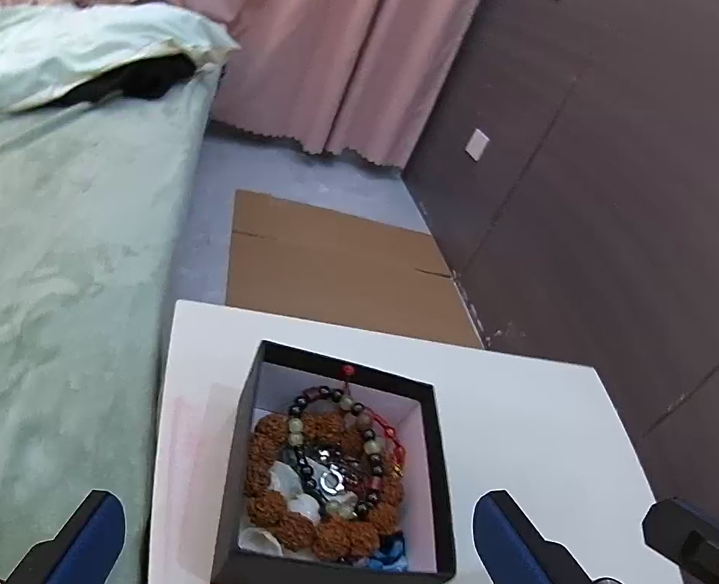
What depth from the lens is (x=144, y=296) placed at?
1.008ft

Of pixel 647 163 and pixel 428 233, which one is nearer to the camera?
pixel 647 163

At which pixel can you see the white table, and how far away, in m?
(528, 414), 0.365 m

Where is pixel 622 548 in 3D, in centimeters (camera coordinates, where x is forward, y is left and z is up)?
(28.9, -23.1, -19.8)

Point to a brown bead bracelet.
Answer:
(351, 535)

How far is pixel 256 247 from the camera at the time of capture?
45.28 inches

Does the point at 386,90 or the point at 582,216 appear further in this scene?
the point at 386,90

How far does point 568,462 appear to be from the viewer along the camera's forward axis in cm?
34.0

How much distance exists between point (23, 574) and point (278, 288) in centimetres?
101.6

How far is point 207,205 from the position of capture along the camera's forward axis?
122.7 cm

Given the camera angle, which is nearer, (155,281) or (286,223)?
(155,281)

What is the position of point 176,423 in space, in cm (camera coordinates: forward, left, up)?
(23.6, 10.4, -7.3)

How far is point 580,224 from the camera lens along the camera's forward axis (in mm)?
953

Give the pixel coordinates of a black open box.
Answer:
(233, 562)

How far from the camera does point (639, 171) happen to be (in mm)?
804

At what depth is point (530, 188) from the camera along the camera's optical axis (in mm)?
1130

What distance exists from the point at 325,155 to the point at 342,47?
0.50m

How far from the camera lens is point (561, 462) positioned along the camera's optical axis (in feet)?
1.11

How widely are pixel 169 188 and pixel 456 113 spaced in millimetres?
1326

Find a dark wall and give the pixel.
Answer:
(661, 148)

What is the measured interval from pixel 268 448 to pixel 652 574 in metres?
0.35
